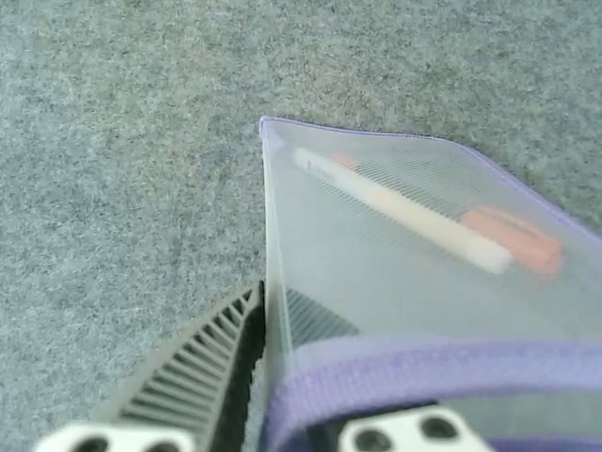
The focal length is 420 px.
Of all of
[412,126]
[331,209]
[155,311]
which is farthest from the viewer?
[412,126]

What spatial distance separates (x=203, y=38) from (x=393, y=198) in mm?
166

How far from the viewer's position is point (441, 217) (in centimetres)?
23.4

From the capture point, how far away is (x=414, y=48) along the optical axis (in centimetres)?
28.6

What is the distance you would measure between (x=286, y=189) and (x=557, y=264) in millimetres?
156

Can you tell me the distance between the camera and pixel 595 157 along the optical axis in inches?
10.81

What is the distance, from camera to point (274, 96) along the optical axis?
27.8cm

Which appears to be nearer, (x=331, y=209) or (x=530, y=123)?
(x=331, y=209)

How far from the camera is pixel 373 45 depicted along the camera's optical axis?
28.6 centimetres

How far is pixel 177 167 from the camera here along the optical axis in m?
0.27

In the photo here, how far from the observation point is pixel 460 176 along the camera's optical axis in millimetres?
255

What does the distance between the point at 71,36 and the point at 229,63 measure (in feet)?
0.35

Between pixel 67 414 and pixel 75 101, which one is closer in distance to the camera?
pixel 67 414

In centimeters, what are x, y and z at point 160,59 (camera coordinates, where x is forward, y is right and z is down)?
(28.0, -9.1, -10.9)

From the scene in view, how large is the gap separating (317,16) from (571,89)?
176 millimetres

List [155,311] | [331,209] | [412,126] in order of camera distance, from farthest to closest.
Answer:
[412,126] → [155,311] → [331,209]

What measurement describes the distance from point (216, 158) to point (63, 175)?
95 mm

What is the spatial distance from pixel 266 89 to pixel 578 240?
211 mm

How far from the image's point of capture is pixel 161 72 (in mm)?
279

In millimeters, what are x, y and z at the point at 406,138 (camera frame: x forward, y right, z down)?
(274, 70, -56)

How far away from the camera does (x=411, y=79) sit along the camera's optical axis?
0.28 metres

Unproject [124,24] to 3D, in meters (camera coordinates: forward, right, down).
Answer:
(0.284, -0.116, -0.134)

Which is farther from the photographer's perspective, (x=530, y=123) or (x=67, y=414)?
(x=530, y=123)
